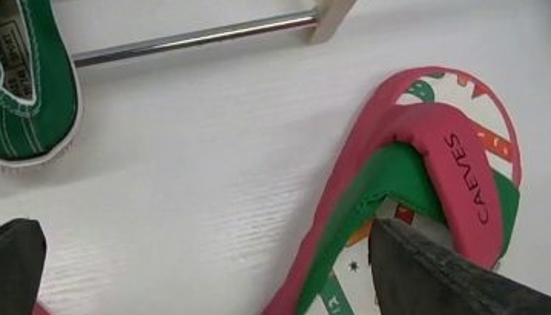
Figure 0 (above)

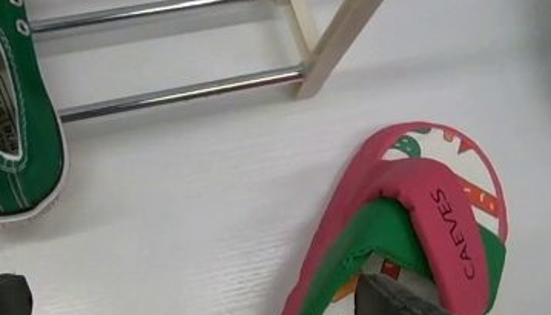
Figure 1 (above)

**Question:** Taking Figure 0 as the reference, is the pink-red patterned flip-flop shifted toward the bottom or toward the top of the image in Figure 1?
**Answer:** toward the bottom

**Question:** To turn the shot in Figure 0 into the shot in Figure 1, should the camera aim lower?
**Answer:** no

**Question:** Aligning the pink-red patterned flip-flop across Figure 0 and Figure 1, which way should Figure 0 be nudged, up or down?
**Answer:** down

